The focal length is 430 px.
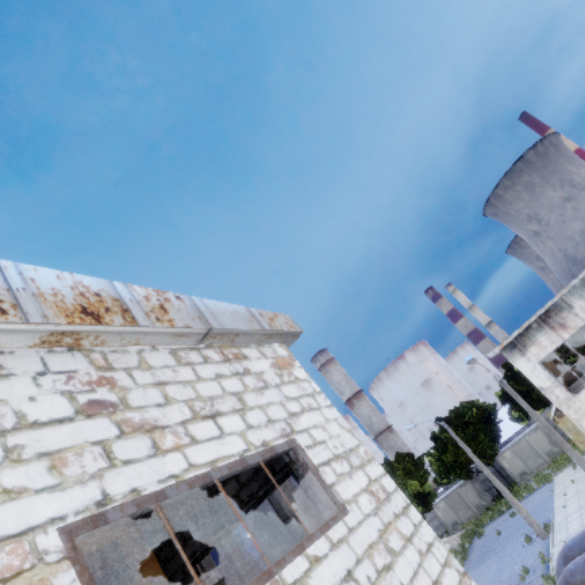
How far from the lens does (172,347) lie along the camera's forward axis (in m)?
4.96

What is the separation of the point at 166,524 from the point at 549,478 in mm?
37335

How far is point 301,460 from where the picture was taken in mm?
4937

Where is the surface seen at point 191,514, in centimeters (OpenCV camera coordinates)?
(-176, 390, 729)

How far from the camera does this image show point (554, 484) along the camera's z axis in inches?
1290

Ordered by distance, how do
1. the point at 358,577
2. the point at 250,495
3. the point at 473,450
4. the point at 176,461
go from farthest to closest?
the point at 473,450
the point at 250,495
the point at 358,577
the point at 176,461

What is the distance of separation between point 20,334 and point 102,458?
1.20m

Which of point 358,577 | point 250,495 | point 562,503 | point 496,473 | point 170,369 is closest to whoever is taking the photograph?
point 358,577

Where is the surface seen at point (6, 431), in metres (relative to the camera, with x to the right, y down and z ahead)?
(-1.97, 0.98, 2.99)

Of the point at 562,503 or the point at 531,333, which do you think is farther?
the point at 562,503

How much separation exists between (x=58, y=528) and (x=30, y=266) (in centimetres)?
235

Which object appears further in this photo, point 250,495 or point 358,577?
point 250,495

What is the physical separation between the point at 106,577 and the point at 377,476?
6.42 meters

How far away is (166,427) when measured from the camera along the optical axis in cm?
394

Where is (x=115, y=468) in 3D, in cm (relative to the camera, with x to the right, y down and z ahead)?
(-136, 137, 328)

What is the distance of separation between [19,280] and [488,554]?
1431 inches

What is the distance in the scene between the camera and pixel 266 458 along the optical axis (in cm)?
457

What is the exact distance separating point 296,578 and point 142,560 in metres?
5.37

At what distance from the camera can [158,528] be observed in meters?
7.67

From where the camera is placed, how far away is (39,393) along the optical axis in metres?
3.39

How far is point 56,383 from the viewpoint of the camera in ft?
11.7

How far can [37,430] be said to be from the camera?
3135mm

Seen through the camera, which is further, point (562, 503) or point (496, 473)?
point (496, 473)
